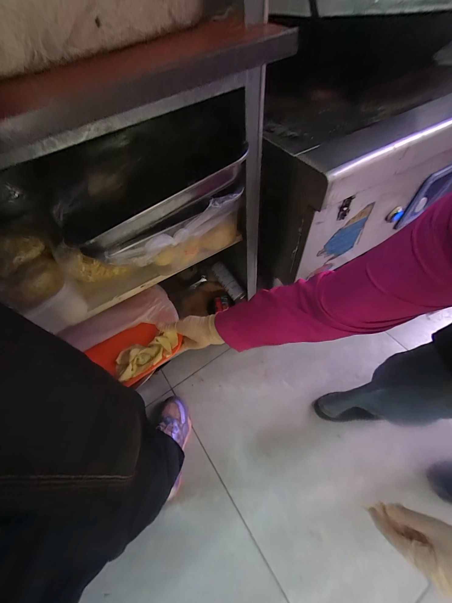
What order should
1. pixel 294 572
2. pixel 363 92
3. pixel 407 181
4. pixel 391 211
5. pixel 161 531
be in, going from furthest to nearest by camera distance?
1. pixel 161 531
2. pixel 294 572
3. pixel 391 211
4. pixel 407 181
5. pixel 363 92

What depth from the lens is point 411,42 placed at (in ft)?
1.321

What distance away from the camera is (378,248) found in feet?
0.853

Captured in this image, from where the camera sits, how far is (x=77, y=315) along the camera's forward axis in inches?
19.32

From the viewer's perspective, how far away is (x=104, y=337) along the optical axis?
570 millimetres

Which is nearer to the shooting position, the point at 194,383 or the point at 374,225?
the point at 374,225

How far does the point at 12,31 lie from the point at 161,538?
1.000m

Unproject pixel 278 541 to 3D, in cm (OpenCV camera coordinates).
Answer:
(14.1, 64.4, 63.7)

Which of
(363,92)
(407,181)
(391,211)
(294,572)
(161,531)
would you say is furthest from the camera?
(161,531)

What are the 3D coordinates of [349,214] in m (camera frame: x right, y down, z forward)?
(0.238, -0.167, 0.457)

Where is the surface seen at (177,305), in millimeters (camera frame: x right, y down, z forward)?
(-171, 14, 833)

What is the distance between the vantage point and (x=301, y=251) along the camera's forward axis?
49.3 centimetres

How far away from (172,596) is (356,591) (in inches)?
17.97

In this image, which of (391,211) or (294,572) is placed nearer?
(391,211)

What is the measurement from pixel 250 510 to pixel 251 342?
0.573m

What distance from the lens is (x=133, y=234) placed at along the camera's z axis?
353 millimetres

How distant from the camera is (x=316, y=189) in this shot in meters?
0.443

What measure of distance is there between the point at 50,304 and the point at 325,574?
2.952 feet

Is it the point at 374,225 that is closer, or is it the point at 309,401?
the point at 374,225

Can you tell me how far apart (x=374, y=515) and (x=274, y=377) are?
0.523m

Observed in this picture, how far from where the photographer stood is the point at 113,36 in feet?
0.786

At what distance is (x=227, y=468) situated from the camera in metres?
0.720

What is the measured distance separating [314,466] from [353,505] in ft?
0.413
